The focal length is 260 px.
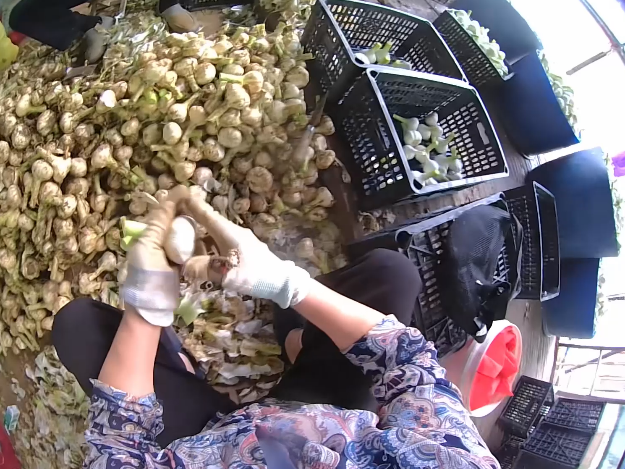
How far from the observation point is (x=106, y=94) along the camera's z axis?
1.166ft

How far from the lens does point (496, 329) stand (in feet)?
1.56

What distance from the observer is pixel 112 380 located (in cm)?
19.4

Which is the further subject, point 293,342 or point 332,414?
point 293,342

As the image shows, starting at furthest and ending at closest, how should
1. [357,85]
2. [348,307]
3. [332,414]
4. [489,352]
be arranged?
1. [357,85]
2. [489,352]
3. [348,307]
4. [332,414]

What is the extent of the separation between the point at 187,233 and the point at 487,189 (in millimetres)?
1053

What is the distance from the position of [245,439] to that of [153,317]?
0.537 ft

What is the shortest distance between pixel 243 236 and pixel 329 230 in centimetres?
45.9

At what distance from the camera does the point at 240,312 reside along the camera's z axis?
60.3 centimetres

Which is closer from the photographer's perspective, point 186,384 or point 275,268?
point 275,268

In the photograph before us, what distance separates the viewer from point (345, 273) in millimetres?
396

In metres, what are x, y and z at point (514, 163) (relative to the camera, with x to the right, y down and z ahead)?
(1.024, -0.366, 0.978)

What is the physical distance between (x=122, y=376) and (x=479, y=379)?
623mm

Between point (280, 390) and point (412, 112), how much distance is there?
819 mm

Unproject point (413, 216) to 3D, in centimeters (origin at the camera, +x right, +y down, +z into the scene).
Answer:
(29.7, -5.4, 72.0)

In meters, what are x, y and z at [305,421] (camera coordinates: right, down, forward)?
(-0.004, 0.195, 0.220)

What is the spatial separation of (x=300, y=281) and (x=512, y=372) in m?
0.74

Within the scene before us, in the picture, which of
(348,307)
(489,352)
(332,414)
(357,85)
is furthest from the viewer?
(357,85)

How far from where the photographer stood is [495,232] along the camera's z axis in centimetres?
45.2

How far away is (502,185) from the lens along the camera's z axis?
0.91 metres

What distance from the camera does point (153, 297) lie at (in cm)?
23.3

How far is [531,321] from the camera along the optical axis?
91.6 cm

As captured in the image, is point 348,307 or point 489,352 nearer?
point 348,307
